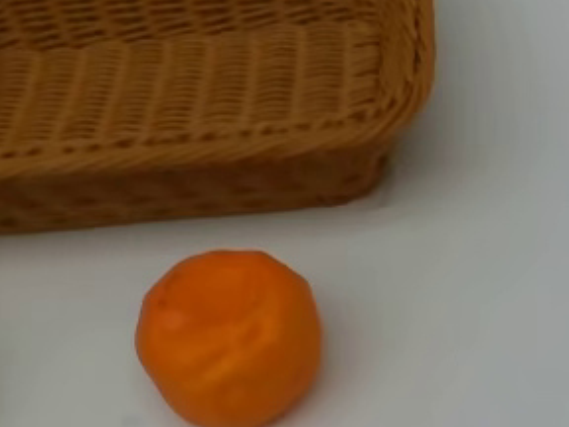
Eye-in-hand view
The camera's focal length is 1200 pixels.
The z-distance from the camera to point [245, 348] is 445 millimetres.
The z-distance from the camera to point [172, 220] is 579 millimetres.
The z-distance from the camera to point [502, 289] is 508 millimetres.
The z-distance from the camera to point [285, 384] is 454 millimetres.
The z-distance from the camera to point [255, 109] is 632 millimetres.
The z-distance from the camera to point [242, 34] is 680 millimetres.
